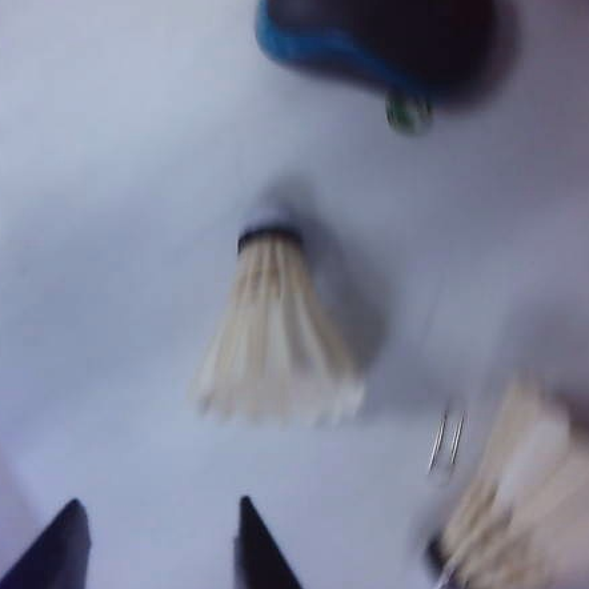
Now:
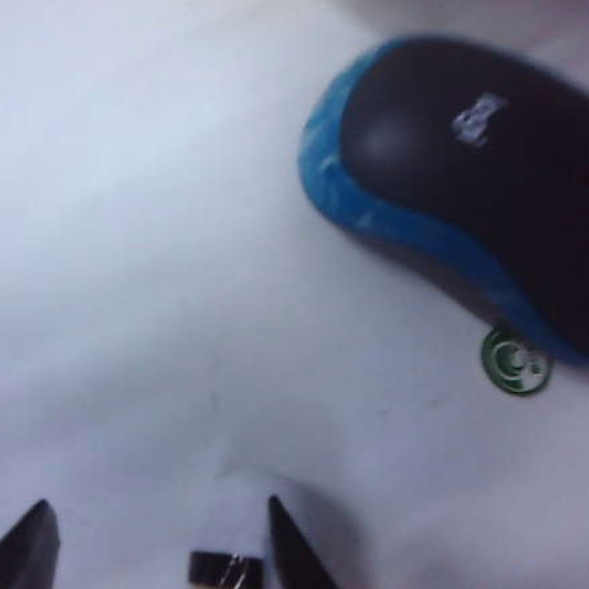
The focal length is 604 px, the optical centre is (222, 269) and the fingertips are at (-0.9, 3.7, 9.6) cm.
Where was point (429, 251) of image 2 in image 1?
[326, 55]
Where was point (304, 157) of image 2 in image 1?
[256, 30]
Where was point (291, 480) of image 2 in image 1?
[287, 198]
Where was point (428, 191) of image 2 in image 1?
[314, 20]
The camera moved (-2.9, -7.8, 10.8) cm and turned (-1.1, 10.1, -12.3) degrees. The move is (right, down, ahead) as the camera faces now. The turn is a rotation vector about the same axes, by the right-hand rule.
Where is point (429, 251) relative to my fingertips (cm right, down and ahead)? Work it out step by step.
Same point in image 1: (326, 55)
Lens distortion: small
With the camera's turn undone = (326, 55) rotated by (1.1, -10.1, 12.3) degrees = (263, 62)
Disparity in y = 62 - 251 = -189 px
Pixels from centre = 62 - 269 = -207 px
Depth = (focal length · move down - pixels from centre · move ahead) / disparity = (604 · (-7.8) - (-207) · 10.8) / (-189) = (-4711.2 - (-2235.6)) / (-189) = -2475.6 / (-189) = 13.1 cm
Right of the camera = (x - centre x) · depth / focal length = (429 - 222) · 13.1 / 604 = 4.5 cm
Down from the camera = (y - centre y) · depth / focal length = (251 - 269) · 13.1 / 604 = -0.4 cm
Offset = (right, down, depth) - fingertips = (4.5, -0.4, 13.1) - (-0.9, 3.7, 9.6) = (5.4, -4.1, 3.5) cm
Would closing now pinch that exact spot? no
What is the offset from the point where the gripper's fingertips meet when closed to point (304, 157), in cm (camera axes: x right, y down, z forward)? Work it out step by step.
Same point in image 1: (256, 30)
Lens distortion: small
With the camera's turn undone = (256, 30) rotated by (1.1, -10.1, 12.3) degrees = (202, 18)
Disparity in y = 18 - 157 = -139 px
Pixels from centre = 18 - 269 = -251 px
Depth = (focal length · move down - pixels from centre · move ahead) / disparity = (604 · (-7.8) - (-251) · 10.8) / (-139) = (-4711.2 - (-2710.8)) / (-139) = -2000.4 / (-139) = 14.4 cm
Right of the camera = (x - centre x) · depth / focal length = (304 - 222) · 14.4 / 604 = 2.0 cm
Down from the camera = (y - centre y) · depth / focal length = (157 - 269) · 14.4 / 604 = -2.7 cm
Offset = (right, down, depth) - fingertips = (2.0, -2.7, 14.4) - (-0.9, 3.7, 9.6) = (2.9, -6.4, 4.8) cm
Would closing now pinch that exact spot? no
